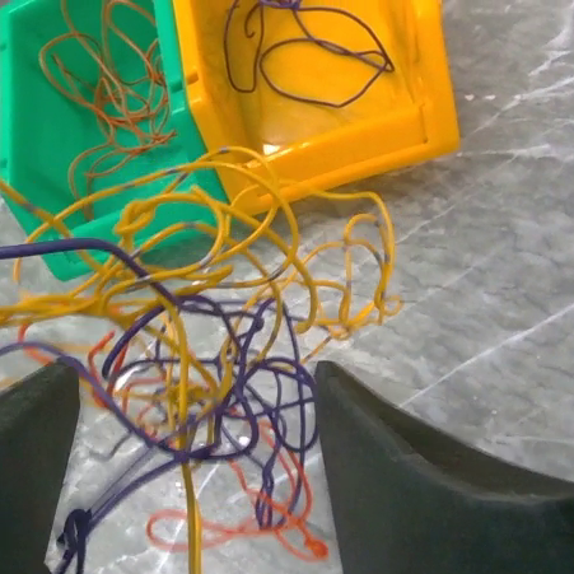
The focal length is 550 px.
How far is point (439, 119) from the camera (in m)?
0.266
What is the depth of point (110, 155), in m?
0.382
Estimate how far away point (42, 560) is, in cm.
11.7
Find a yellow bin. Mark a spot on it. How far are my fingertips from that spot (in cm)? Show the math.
Where the fingertips would meet: at (194, 372), depth ≈ 14.9 cm
Yellow bin: at (327, 145), depth ≈ 28.1 cm
Ahead = object depth − fingertip depth = 28.1 − 14.9 = 13.2 cm
Right of the fingertips ≈ 6.3 cm
Down from the fingertips ≈ -9.9 cm
Total distance = √(ahead² + right² + down²) = √(13.2² + 6.3² + (-9.9)²) = 17.7 cm
